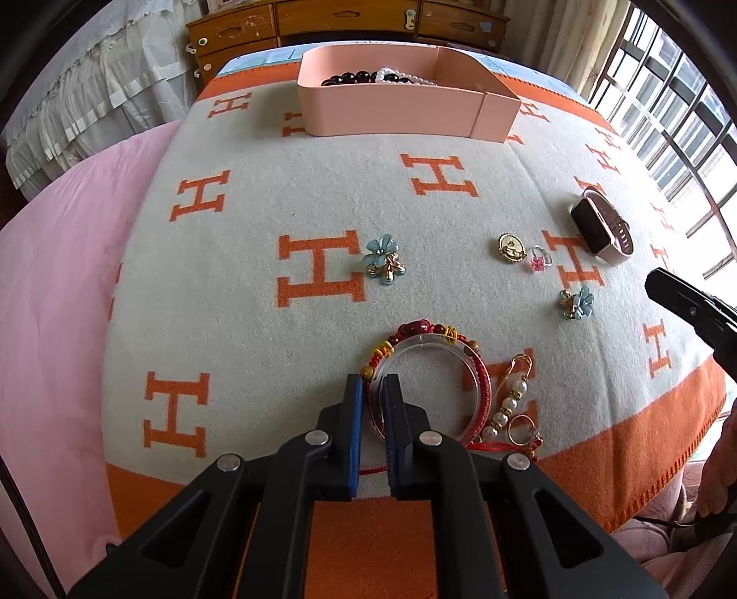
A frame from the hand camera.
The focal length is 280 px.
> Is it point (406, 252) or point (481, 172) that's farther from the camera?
I think point (481, 172).
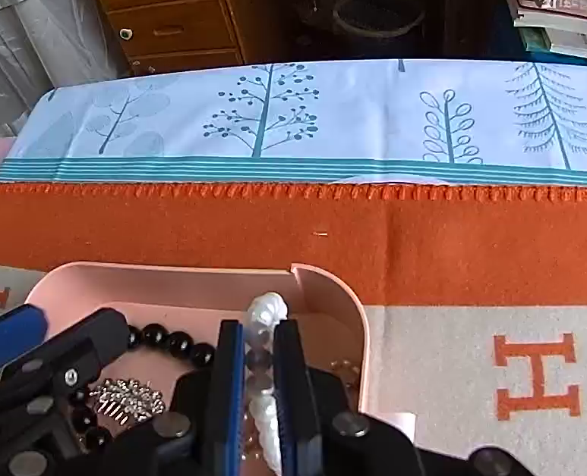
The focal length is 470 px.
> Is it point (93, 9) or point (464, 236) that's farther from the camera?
I think point (93, 9).
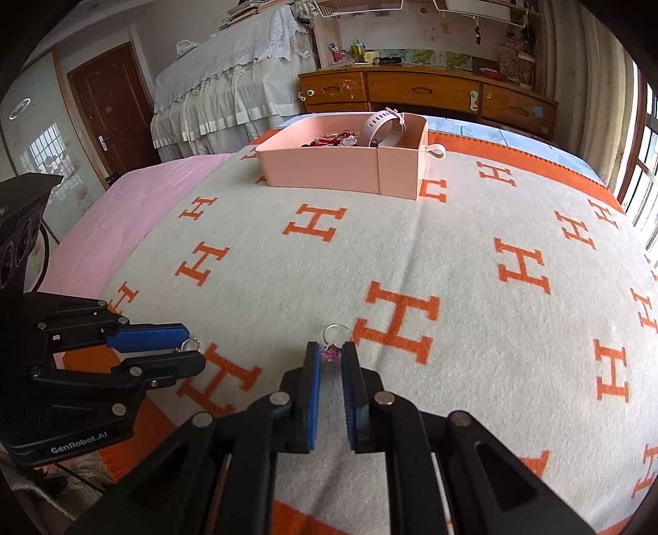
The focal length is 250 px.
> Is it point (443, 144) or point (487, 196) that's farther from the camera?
I think point (443, 144).
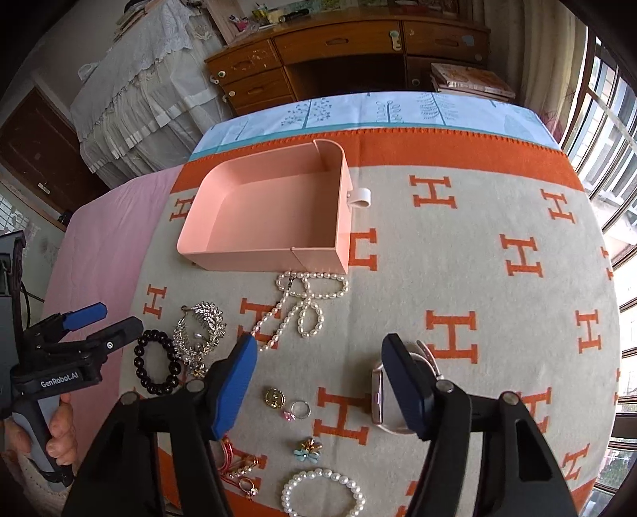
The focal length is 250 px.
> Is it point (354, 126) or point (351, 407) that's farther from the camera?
I think point (354, 126).
